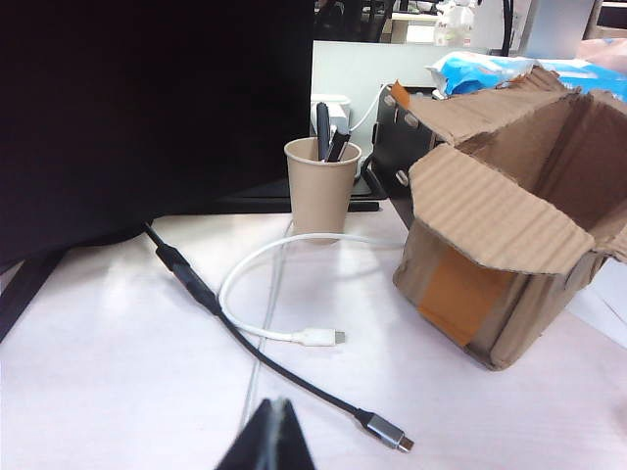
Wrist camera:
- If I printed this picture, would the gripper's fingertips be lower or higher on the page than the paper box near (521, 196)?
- Lower
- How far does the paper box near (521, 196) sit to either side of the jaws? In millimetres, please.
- Right by 115 mm
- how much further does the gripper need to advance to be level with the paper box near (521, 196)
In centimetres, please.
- 15.7 cm
